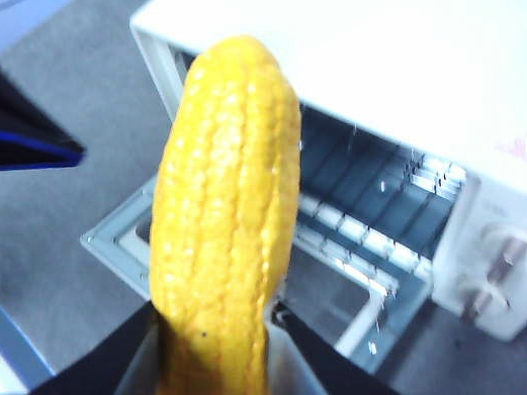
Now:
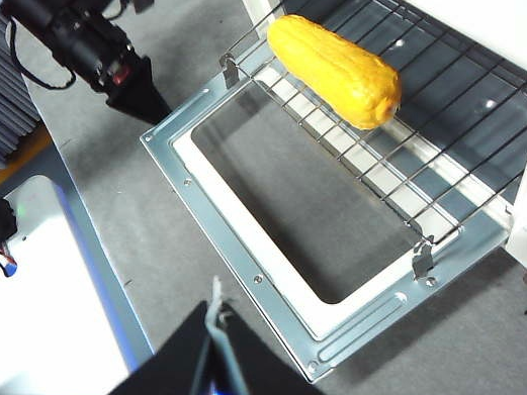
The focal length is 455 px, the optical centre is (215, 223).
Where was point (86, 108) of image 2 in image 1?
[2, 228]
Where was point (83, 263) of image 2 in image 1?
hidden
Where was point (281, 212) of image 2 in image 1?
hidden
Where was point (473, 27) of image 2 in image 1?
[422, 138]
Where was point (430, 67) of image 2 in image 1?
[326, 166]
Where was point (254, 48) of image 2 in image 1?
hidden
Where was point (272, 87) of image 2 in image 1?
hidden
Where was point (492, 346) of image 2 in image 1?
[443, 377]
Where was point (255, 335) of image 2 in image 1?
on the gripper
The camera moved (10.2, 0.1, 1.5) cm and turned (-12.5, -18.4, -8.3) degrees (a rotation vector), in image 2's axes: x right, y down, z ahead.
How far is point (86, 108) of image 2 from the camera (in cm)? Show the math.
In image 1: (2, 228)
Lens distortion: small
Corrected for the turn = (2, 228) rotated by (12.5, 18.4, 8.3) degrees = (167, 112)
Parallax in x = 167 - 86 = 81 px
Pixels from centre = 167 - 215 = -48 px
Depth = (focal length · move right - pixels from centre · move ahead) / parallax = (455 · 10.2 - (-48) · 1.5) / 81 = (4641 - (-72)) / 81 = 4713 / 81 = 58.2 cm
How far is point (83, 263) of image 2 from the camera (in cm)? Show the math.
In image 1: hidden, so can't triangulate
Depth by eye ≈ 48.4 cm
